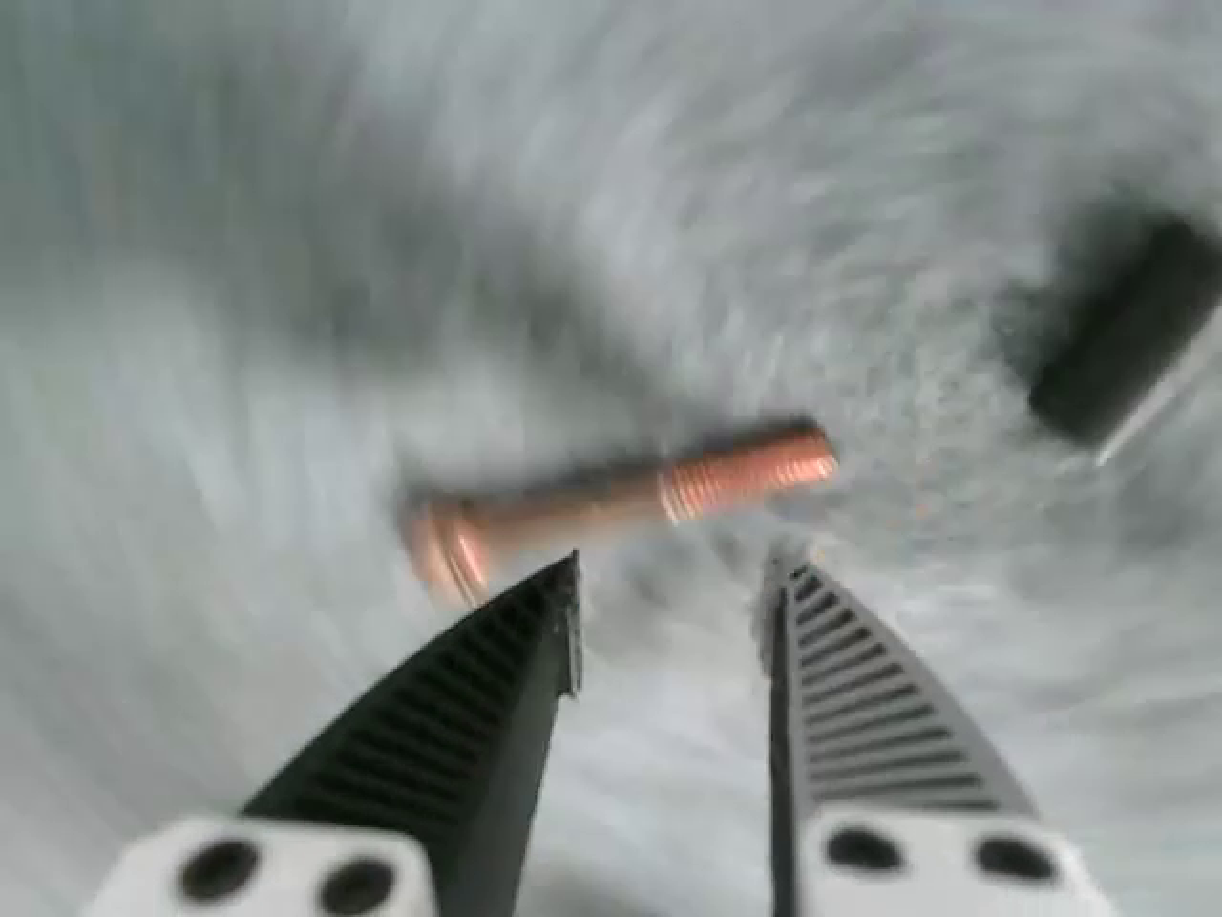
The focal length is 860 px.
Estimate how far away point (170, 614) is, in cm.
16.7
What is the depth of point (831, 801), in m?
0.079
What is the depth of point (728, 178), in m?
0.123
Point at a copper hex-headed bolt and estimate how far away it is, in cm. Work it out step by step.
Location: (461, 539)
Edges: (412, 561), (826, 478)
Apparent span = √((826 - 412)² + (561 - 478)²) = 422 px
True span ≈ 7.6 cm
Distance from the camera = focal length × true span / apparent span = 860 × 7.6 / 422 = 15.5 cm
